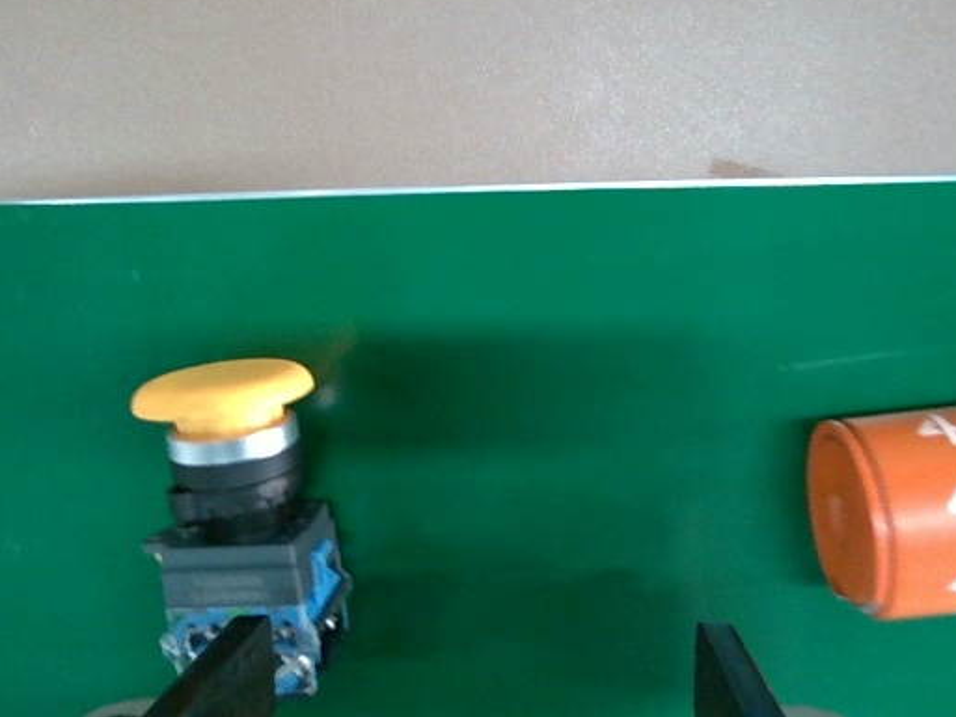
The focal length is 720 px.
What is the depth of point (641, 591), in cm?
18.5
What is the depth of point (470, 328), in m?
0.17
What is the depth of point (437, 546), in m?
0.18
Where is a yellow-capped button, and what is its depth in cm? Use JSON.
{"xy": [222, 401], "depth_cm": 15.7}
